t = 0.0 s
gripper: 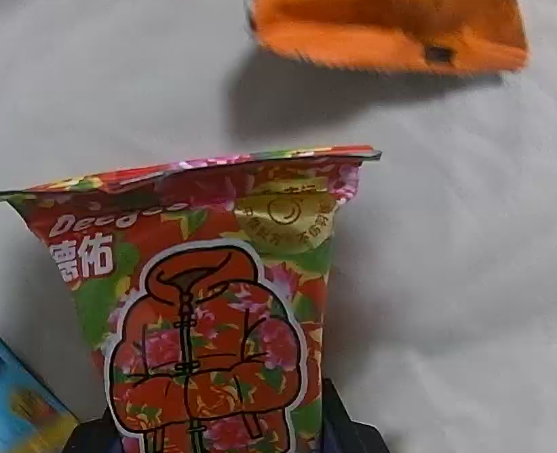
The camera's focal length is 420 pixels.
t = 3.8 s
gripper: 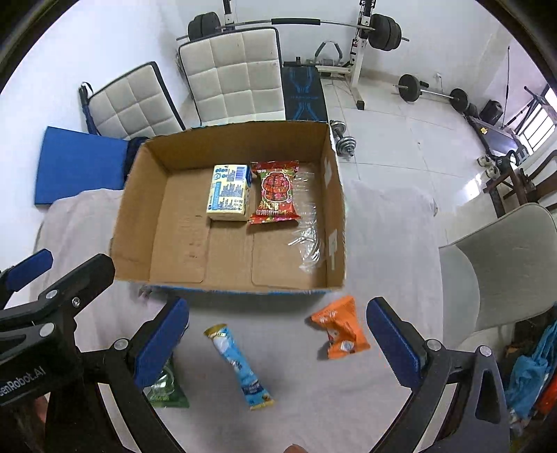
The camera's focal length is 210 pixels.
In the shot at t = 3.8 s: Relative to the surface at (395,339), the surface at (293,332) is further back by 235 mm.
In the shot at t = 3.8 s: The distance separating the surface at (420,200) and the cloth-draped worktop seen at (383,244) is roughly 138 mm.
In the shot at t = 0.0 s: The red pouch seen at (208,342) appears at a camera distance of 87 mm.
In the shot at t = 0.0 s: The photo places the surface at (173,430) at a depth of 87 mm.
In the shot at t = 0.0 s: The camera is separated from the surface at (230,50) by 118 mm.
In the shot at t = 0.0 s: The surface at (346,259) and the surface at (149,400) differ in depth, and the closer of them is the surface at (149,400).
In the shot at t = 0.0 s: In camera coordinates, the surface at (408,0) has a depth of 92 mm.
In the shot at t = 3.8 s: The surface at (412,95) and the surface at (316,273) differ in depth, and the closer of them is the surface at (316,273).
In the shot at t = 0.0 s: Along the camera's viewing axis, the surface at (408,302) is 128 mm out.
